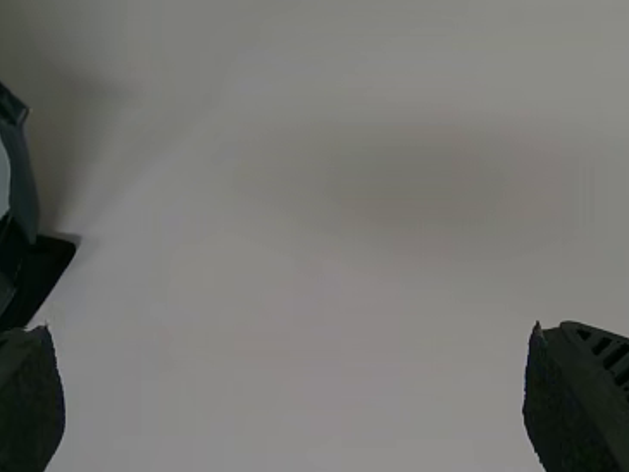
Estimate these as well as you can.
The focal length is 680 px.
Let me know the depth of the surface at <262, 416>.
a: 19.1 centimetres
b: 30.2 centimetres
b

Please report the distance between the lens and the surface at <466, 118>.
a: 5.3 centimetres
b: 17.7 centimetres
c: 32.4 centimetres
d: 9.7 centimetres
c

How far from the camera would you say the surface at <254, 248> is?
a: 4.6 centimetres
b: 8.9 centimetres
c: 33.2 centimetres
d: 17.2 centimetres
c

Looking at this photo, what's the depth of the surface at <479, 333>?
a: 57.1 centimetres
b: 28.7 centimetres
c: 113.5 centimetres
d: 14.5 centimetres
b

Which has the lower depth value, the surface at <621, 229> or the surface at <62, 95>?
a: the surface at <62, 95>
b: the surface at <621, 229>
b

